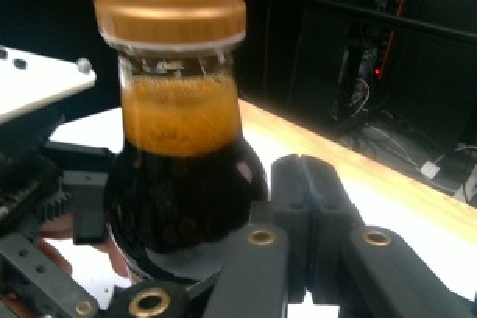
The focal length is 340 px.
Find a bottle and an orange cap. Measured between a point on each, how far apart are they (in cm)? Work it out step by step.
Bottle: at (186, 178), depth ≈ 10.6 cm
Orange cap: at (151, 17), depth ≈ 8.1 cm
Gap in the image plane ≈ 3.9 cm
Depth gap = 10.6 - 8.1 = 2.5 cm
Distance = √(gap in the image plane² + depth gap²) = √(3.9² + 2.5²) = 4.6 cm
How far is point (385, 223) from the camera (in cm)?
35.8
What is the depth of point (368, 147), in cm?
183.4
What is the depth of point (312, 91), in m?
1.484
